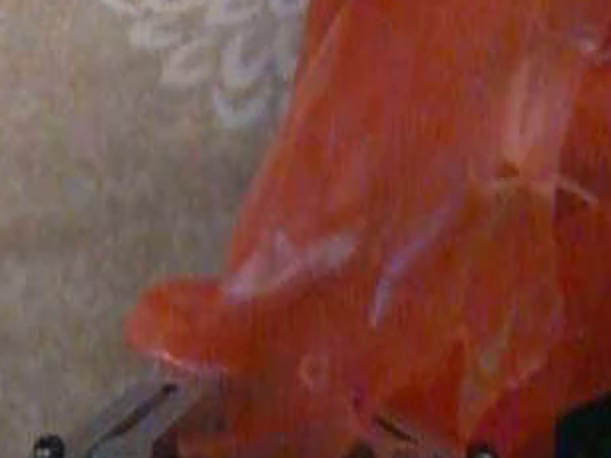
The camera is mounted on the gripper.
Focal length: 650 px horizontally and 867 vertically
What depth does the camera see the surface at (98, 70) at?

about 495 mm

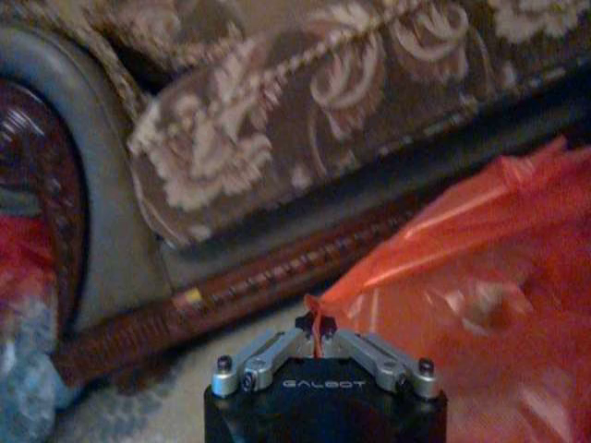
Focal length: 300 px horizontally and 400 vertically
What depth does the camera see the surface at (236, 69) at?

about 512 mm

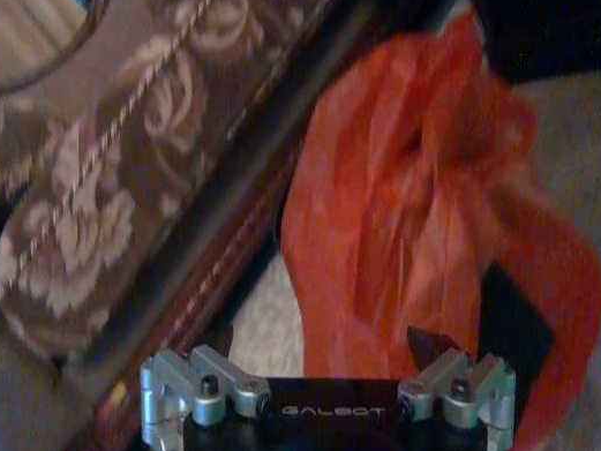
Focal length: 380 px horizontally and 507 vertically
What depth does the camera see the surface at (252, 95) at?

about 759 mm

